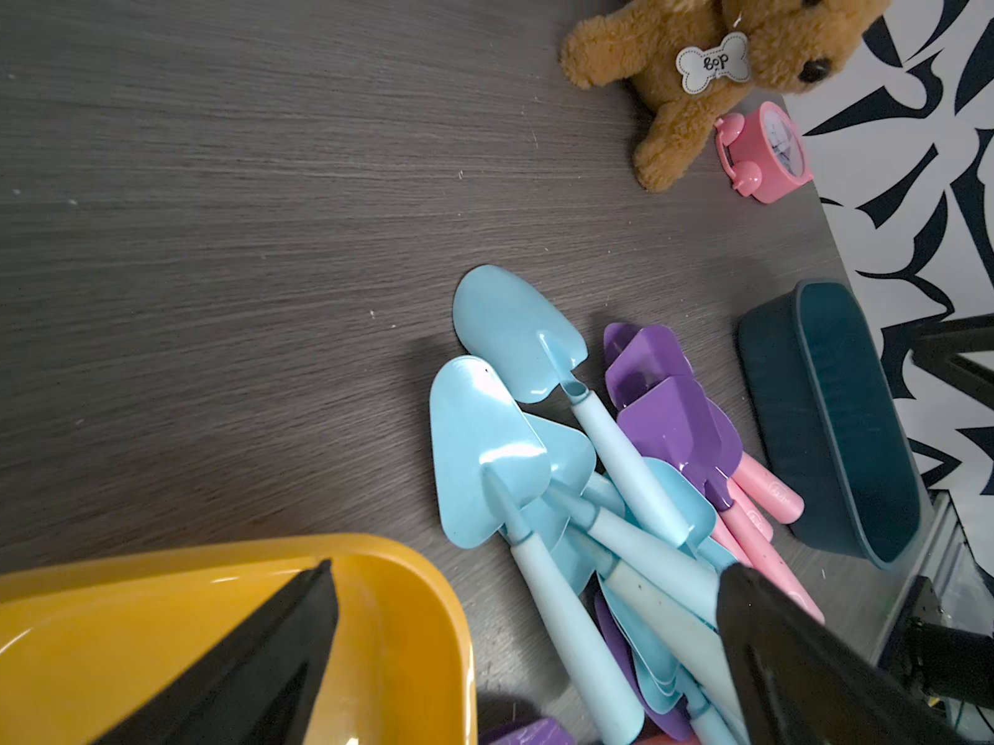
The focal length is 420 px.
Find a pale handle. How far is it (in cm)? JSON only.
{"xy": [609, 699], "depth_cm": 19.1}
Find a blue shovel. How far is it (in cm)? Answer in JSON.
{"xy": [489, 451], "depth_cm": 21.9}
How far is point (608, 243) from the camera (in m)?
0.342
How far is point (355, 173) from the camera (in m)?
0.235
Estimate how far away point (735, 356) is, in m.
0.410
